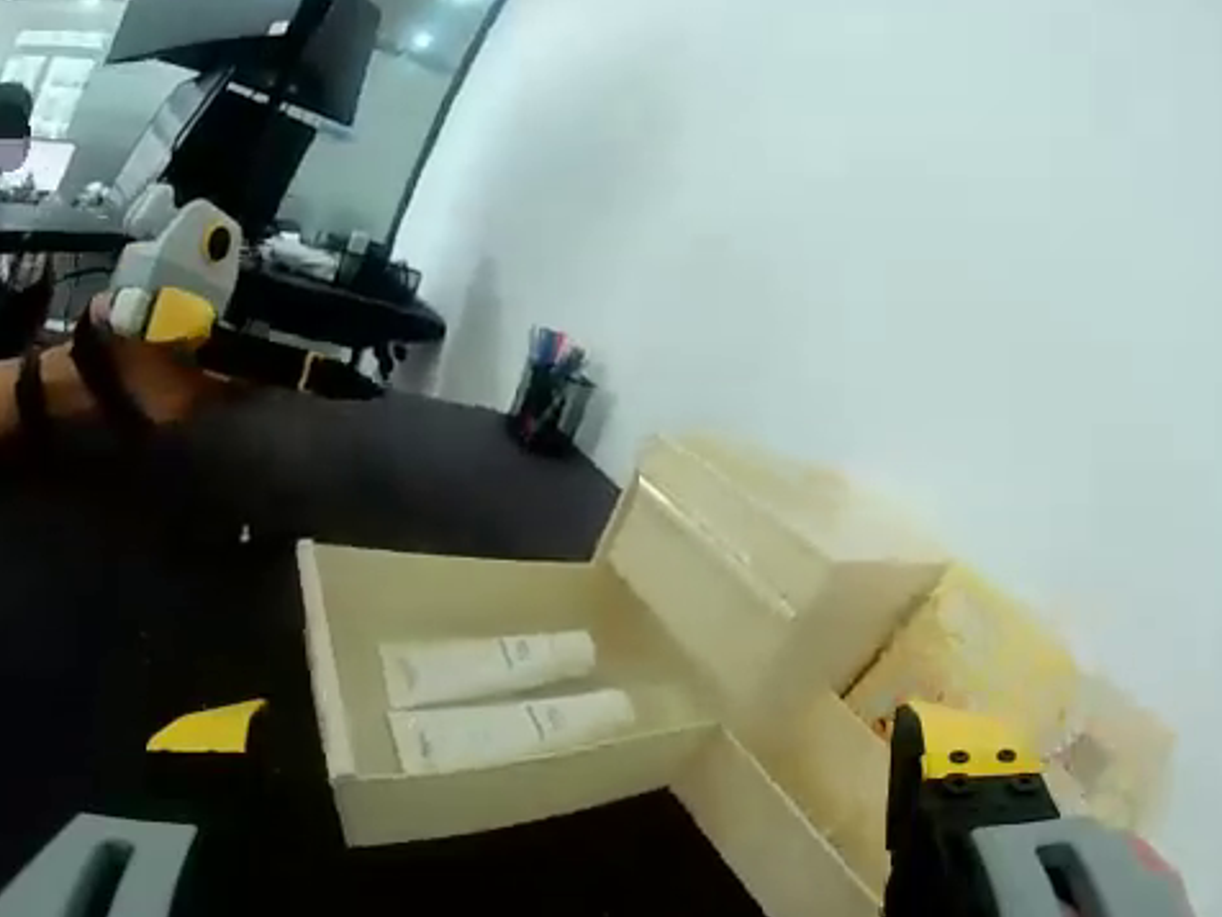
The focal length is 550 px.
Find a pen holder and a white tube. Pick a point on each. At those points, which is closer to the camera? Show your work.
Pen holder: at (550, 407), depth ≈ 66.5 cm
White tube: at (440, 671), depth ≈ 24.6 cm
Depths: 24.6 < 66.5
Closer: white tube
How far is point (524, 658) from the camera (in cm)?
26.4
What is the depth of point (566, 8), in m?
1.165
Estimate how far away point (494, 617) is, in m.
0.286
